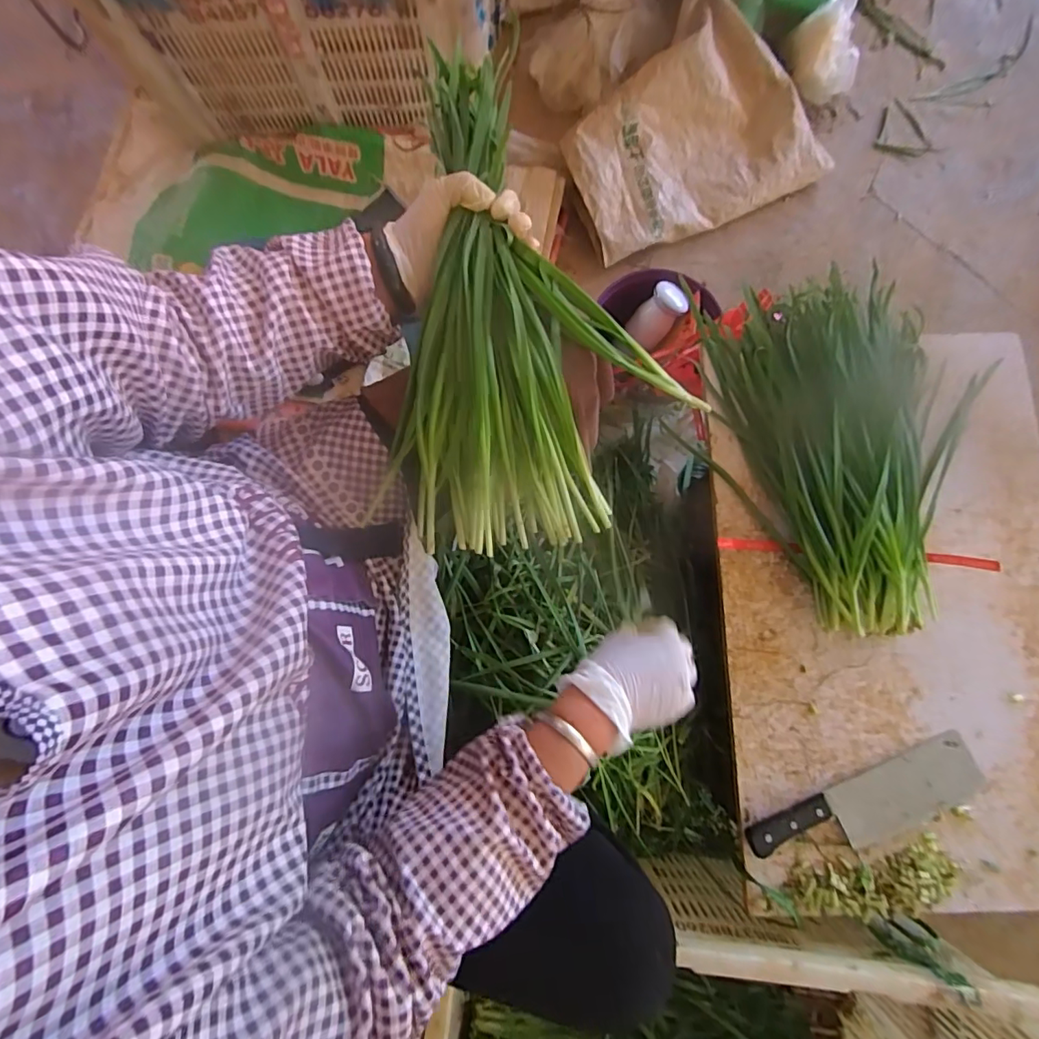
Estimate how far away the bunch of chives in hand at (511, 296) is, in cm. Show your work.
Edge pixels: (511, 43), (464, 549)
Real size across the line of sight ≈ 44.3 cm
Apparent size = sqrt((511 - 464)^2 + (549 - 43)^2) = 508 px
Focal length ≈ 510 px
Distance from the camera = focal length * real size / apparent size = 510 * 44.3 / 508 = 44.5 cm
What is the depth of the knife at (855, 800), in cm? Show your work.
Edge pixels: (756, 856), (970, 752)
Real size across the line of sight ≈ 25.6 cm
Apparent size = sqrt((970 - 756)^2 + (856 - 752)^2) = 238 px
Distance from the camera = focal length * real size / apparent size = 510 * 25.6 / 238 = 54.9 cm
